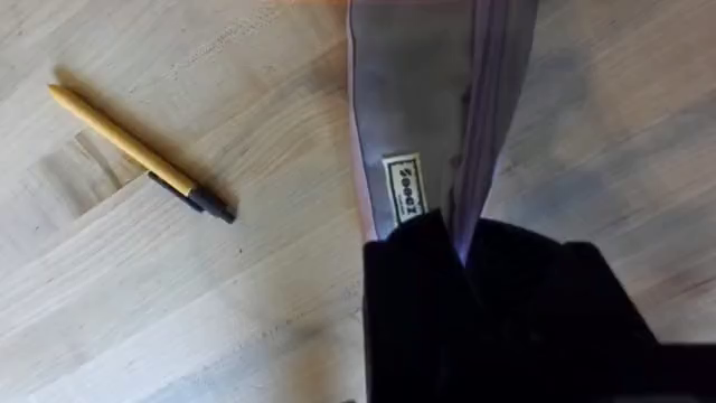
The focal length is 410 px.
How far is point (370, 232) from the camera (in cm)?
24.2
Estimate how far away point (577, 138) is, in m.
0.251
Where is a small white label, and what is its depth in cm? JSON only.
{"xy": [405, 187], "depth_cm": 22.3}
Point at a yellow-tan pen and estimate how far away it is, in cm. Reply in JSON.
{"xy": [138, 153], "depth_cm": 26.6}
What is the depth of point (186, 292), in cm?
29.0
